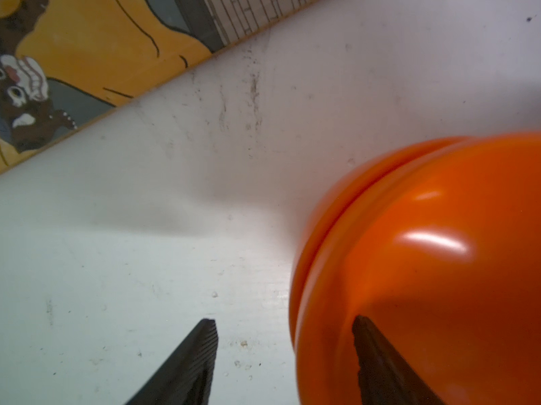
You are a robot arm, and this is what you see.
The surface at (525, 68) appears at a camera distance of 116 millimetres.
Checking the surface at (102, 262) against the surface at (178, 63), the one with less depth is the surface at (178, 63).
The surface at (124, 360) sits 145 millimetres from the camera.
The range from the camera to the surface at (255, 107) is 115 millimetres.
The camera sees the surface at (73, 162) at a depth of 116 millimetres.
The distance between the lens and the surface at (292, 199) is 127 millimetres.
